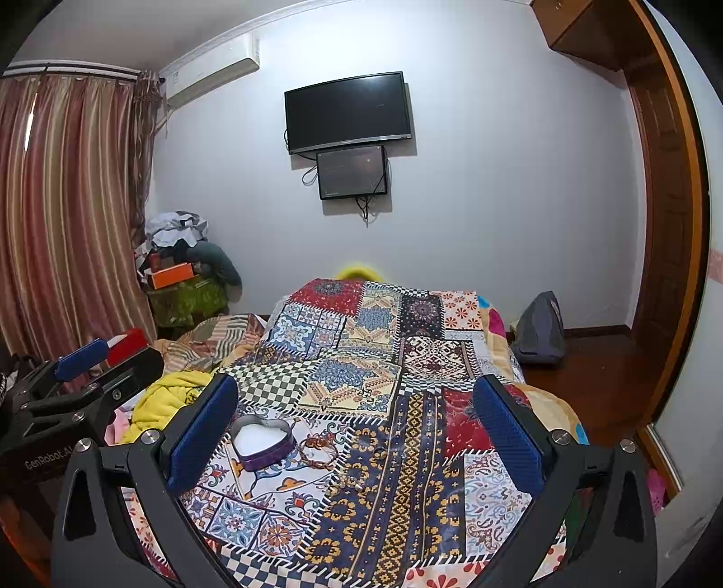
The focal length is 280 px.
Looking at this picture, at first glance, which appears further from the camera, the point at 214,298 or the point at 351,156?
the point at 214,298

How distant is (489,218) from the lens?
1418 mm

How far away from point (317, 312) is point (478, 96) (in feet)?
4.914

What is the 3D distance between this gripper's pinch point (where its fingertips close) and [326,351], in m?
0.623

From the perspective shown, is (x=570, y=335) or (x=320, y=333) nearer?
(x=320, y=333)

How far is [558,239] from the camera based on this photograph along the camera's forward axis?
1340 millimetres

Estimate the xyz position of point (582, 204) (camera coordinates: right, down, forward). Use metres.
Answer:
(1.426, -0.590, 1.217)

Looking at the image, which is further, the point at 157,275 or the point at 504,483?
the point at 157,275

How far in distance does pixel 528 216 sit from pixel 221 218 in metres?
2.014

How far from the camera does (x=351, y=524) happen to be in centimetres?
24.5

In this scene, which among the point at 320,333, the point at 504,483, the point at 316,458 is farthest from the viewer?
the point at 320,333

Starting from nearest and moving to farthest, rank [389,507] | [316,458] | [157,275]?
[389,507], [316,458], [157,275]

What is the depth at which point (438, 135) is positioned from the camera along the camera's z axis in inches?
51.98

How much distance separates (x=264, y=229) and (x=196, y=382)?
4.281 ft

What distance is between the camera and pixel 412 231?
5.094 ft

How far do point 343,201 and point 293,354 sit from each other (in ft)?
3.600

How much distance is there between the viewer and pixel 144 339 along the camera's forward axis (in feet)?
3.637

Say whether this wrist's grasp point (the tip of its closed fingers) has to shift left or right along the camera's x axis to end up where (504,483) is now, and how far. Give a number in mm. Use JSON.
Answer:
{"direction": "right", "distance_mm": 171}

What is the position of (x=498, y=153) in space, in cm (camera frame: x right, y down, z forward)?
(82.9, -82.8, 127.3)

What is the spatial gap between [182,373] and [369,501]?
1.955 feet

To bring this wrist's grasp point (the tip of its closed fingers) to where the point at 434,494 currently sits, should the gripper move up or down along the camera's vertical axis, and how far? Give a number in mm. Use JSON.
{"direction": "down", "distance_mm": 193}

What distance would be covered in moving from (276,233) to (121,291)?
3.911ft

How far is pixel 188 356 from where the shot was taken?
966 mm

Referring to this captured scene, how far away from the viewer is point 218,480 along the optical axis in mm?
306

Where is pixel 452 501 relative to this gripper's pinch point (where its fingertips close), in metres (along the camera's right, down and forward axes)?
(0.110, 0.191, 0.109)

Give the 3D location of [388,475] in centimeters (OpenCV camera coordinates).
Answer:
(5.0, 24.5, 33.2)

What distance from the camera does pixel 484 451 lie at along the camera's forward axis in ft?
0.975
